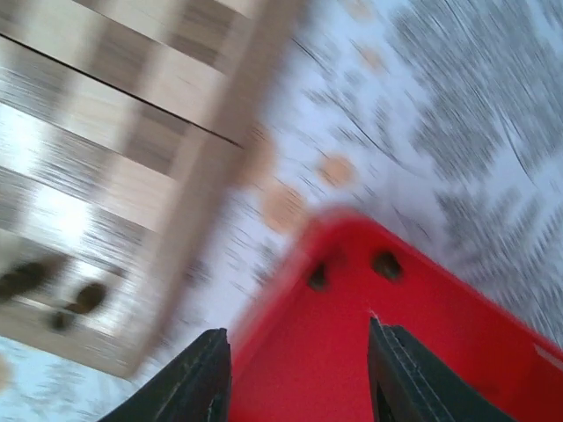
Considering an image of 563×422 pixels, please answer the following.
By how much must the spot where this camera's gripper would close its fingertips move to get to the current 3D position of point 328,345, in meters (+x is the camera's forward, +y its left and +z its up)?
(0.141, -0.023, -0.050)

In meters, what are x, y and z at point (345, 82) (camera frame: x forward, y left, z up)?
(0.217, -0.037, 0.074)

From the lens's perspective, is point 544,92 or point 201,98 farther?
point 544,92

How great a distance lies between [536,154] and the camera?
22.7 cm

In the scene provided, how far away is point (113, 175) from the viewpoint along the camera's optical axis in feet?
0.637

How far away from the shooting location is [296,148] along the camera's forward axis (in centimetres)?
22.1

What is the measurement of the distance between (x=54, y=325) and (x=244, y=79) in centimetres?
16.3

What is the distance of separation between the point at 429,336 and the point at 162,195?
0.185 m

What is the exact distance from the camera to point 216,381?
0.272 feet

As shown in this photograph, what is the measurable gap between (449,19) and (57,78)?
0.212 metres

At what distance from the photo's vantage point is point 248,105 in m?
0.192

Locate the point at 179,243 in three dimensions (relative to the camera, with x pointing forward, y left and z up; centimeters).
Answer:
(20.0, 5.3, -1.7)

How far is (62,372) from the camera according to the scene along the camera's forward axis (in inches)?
9.18

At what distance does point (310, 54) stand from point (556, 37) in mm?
149

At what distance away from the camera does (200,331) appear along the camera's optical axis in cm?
23.3

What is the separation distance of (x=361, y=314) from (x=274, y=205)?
0.287ft

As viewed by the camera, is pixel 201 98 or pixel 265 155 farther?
pixel 265 155

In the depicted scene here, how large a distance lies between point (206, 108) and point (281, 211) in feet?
0.238

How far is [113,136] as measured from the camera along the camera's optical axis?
0.191 metres

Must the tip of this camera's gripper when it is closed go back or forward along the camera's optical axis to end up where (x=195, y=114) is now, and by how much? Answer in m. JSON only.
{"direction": "forward", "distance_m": 0.096}

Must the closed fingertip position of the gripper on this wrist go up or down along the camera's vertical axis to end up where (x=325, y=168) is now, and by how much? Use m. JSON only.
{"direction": "up", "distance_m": 0.060}

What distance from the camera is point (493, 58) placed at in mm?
218

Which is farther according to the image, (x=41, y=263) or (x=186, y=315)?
(x=186, y=315)

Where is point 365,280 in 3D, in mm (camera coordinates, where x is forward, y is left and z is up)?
(231, -52, -43)

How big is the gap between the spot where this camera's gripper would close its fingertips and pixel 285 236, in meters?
0.134
